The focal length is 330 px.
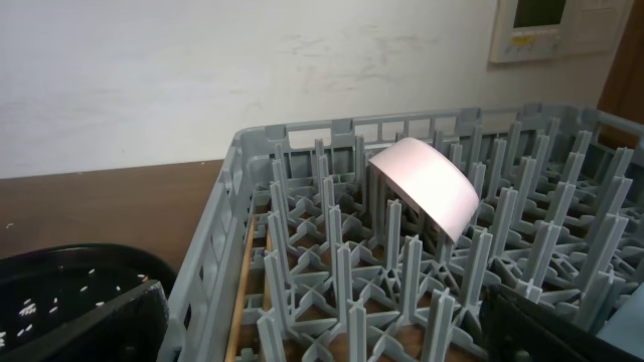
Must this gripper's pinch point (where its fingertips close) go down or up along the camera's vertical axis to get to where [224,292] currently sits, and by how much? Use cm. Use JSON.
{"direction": "down", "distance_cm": 6.1}

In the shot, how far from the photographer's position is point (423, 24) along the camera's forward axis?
558 millimetres

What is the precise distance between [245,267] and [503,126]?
16.54 inches

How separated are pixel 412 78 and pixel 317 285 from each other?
43.9 cm

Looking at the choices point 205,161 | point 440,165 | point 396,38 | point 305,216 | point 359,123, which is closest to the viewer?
point 440,165

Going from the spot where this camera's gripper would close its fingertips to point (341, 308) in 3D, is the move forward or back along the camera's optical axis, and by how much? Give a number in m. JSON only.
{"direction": "forward", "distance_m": 0.176}

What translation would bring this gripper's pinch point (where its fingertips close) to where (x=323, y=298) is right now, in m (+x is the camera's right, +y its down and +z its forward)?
(0.004, 0.074, 0.204)

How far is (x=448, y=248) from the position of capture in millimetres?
333

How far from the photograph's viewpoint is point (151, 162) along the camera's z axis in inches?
24.81

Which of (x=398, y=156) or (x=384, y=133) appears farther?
(x=384, y=133)

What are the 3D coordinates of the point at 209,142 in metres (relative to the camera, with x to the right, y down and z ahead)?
(-0.208, -0.071, 0.620)

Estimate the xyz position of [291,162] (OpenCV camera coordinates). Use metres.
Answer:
(-0.042, -0.026, 0.501)

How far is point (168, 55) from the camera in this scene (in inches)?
21.57

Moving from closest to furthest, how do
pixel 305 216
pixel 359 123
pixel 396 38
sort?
pixel 305 216
pixel 359 123
pixel 396 38

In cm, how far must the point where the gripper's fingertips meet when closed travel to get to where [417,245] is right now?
17.1

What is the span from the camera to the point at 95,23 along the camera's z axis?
517 millimetres

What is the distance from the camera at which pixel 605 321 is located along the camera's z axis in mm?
236

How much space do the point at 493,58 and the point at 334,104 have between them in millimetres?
297

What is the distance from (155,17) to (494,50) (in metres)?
0.58

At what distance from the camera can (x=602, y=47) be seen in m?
0.59

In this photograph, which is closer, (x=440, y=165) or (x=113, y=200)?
(x=440, y=165)

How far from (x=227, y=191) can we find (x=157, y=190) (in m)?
0.27

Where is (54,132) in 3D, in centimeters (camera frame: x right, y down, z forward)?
(-48.2, -8.7, 58.9)

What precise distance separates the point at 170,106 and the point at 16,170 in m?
0.33

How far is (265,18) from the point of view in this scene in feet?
1.76

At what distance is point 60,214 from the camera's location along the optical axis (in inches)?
19.42

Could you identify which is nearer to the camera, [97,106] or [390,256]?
[390,256]
